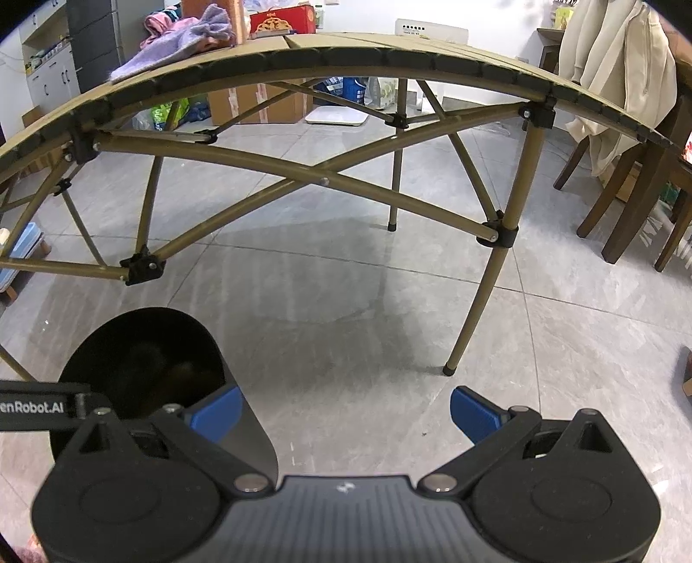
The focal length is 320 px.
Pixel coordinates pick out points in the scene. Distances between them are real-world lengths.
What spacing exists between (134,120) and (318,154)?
139.9 cm

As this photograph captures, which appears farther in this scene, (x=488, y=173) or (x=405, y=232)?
(x=488, y=173)

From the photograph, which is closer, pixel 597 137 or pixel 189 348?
pixel 189 348

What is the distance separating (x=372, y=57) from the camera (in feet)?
0.430

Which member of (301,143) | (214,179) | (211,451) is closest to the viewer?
(211,451)

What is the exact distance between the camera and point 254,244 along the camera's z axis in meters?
0.788

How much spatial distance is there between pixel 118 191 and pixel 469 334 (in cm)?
142.7

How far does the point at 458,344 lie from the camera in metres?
0.501

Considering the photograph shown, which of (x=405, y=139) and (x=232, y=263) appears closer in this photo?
(x=405, y=139)

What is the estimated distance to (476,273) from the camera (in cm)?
73.8

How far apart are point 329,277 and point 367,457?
0.397 m

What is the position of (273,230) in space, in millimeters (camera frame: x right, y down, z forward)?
(-199, -219, 826)

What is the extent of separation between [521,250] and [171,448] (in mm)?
936

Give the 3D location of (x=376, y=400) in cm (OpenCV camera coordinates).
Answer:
(4.9, 15.1, 53.8)

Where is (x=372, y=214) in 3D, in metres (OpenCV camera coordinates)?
(0.068, -0.275, 0.874)

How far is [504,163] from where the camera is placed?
1.191 metres

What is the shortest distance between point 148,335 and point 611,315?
1.017 metres

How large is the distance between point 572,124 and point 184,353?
1.040 metres

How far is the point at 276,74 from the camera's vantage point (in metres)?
0.134

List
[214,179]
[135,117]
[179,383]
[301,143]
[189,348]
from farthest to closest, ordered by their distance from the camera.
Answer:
1. [135,117]
2. [301,143]
3. [214,179]
4. [179,383]
5. [189,348]

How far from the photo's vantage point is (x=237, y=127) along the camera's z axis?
142.9 cm

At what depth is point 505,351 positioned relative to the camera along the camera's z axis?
59.8 centimetres

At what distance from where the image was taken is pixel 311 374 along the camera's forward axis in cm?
56.7
